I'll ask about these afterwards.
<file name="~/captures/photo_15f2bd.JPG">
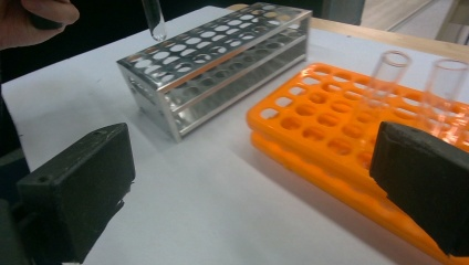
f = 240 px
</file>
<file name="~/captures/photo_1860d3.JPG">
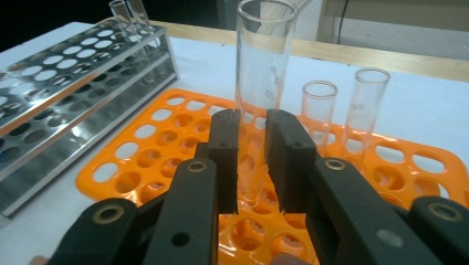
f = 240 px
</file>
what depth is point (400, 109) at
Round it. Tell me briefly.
Approximately 26 centimeters.

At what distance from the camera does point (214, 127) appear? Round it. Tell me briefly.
Approximately 9 centimeters.

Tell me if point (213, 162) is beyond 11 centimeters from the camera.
No

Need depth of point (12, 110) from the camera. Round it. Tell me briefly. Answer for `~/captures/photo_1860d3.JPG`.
About 19 centimeters.

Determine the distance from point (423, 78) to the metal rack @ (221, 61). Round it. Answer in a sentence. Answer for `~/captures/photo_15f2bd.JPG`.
It's about 26 centimeters.

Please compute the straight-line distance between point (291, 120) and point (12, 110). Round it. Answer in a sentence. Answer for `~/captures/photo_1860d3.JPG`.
That's roughly 22 centimeters.

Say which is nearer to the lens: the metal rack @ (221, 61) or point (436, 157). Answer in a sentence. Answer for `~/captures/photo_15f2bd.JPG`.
It looks like point (436, 157) is nearer.

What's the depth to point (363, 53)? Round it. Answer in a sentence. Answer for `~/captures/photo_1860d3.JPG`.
The camera is 39 centimeters from point (363, 53).

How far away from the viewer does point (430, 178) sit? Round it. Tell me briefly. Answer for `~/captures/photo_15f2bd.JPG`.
Around 6 centimeters.

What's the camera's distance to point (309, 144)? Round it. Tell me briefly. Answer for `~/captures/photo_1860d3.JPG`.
About 8 centimeters from the camera.

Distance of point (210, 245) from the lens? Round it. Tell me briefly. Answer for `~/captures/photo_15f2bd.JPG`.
19 centimeters from the camera.

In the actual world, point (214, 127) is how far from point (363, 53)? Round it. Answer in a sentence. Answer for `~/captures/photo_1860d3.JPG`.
That's roughly 39 centimeters.

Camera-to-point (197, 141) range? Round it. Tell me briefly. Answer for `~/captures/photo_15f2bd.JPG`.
27 centimeters from the camera.

